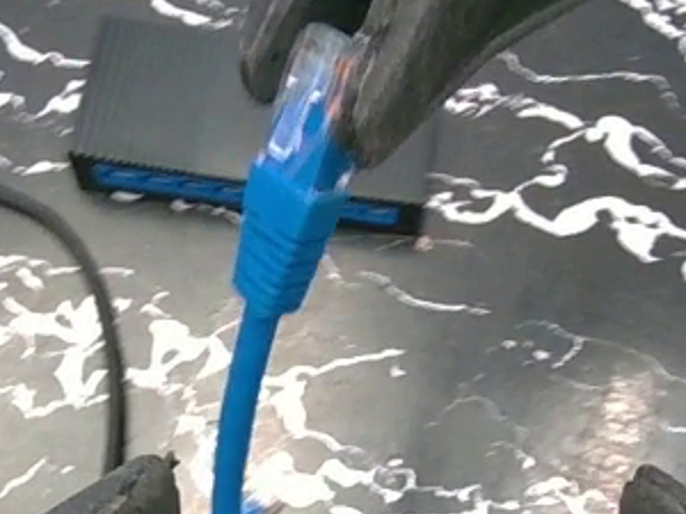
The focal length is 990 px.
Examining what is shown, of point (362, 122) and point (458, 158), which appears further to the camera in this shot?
point (458, 158)

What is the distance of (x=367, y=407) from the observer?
37.7 centimetres

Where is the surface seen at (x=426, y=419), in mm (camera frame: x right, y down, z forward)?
(32, 63, 376)

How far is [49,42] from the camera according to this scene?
44.1 centimetres

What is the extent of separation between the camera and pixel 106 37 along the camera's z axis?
417mm

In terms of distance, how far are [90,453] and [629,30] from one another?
30.0 cm

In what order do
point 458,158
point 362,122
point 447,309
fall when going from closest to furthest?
point 362,122 → point 447,309 → point 458,158

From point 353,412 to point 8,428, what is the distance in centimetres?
12.8

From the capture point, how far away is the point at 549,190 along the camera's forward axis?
420 millimetres

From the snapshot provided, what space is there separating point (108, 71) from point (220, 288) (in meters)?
0.097

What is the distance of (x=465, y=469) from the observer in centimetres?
36.8

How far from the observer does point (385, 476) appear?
1.200 feet

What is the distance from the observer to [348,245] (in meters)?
0.406

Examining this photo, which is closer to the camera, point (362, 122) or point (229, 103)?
point (362, 122)

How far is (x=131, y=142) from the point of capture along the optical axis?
1.291 ft

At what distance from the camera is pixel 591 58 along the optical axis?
45.1 cm

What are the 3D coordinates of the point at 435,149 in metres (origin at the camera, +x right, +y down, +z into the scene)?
(0.040, -0.045, 0.427)

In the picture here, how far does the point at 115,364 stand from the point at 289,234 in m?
0.244

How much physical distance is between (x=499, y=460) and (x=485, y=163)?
0.129m

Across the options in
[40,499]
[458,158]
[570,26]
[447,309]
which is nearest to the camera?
[40,499]

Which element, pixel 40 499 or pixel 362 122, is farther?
pixel 40 499

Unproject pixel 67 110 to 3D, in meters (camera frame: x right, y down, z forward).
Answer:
(-0.113, -0.060, 0.427)

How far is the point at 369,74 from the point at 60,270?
11.28 inches
